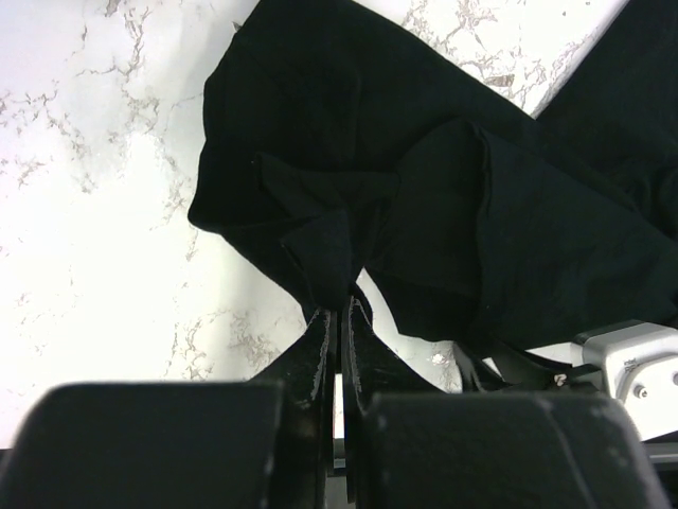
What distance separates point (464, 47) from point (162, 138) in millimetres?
213

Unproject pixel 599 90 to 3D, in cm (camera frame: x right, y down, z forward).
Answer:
(20.2, -13.2, 32.5)

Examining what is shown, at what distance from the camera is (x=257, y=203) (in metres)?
0.27

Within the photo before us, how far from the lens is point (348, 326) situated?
114 millimetres

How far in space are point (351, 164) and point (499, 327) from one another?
189 millimetres

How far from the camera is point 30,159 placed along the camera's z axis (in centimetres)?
23.1

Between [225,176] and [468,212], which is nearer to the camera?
[225,176]

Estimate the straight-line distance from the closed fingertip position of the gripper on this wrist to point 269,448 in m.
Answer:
0.12

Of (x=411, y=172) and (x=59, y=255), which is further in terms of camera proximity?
(x=411, y=172)

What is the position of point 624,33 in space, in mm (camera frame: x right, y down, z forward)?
(219, -175, 322)

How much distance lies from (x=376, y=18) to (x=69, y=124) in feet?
0.64

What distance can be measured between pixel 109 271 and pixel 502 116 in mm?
293

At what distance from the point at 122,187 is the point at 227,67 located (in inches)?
3.78

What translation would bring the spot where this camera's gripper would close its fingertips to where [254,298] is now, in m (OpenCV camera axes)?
(-0.061, 0.011, 0.141)

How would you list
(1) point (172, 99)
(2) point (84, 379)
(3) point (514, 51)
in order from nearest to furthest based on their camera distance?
(1) point (172, 99) → (2) point (84, 379) → (3) point (514, 51)

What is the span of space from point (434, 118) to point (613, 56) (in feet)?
0.53

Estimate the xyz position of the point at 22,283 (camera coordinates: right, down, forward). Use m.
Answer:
(-0.192, 0.016, 0.245)

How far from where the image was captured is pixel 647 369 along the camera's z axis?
0.579ft

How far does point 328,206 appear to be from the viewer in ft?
0.94

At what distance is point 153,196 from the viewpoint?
10.03 inches

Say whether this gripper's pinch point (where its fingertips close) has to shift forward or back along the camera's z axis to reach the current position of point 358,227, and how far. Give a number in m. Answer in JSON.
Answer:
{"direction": "forward", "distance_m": 0.147}

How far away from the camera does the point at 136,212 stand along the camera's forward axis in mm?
254

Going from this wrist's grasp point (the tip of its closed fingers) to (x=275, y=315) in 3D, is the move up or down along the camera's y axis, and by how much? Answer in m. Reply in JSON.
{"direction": "down", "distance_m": 0.023}

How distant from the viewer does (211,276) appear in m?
0.28

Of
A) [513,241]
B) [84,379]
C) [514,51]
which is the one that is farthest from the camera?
[513,241]

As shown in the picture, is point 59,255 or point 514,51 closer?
point 59,255

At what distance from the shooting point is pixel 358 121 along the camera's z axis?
11.12 inches
